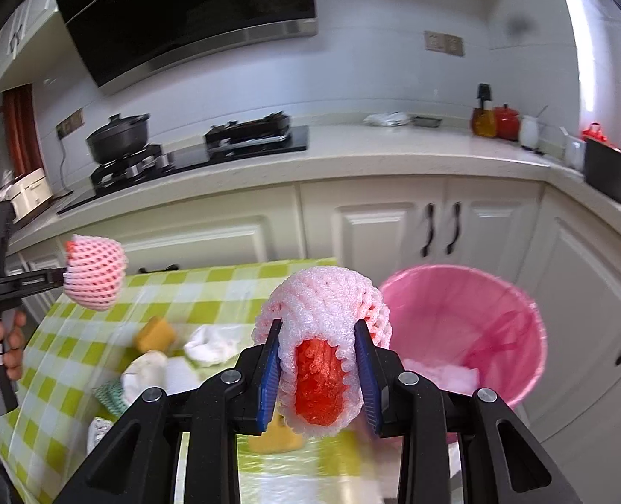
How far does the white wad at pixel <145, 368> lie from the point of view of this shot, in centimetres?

The camera is 26.5 cm from the white wad at pixel <145, 368>.

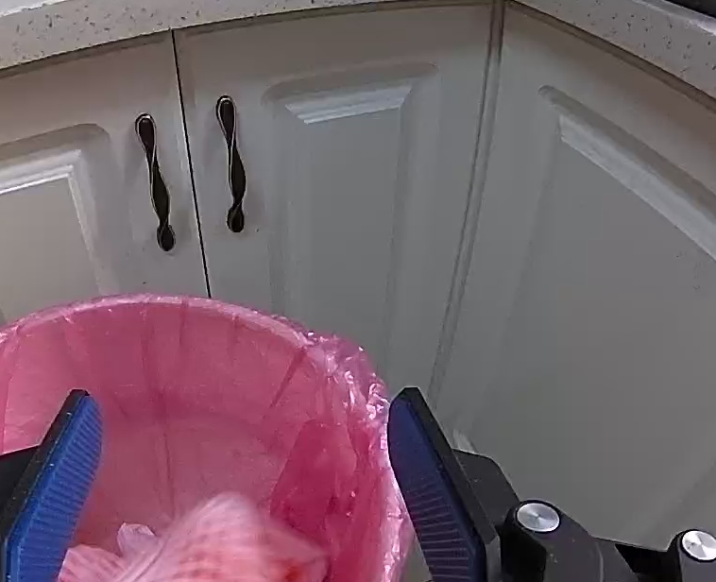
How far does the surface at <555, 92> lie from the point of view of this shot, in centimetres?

The camera is 47.1 cm from the surface at <555, 92>.

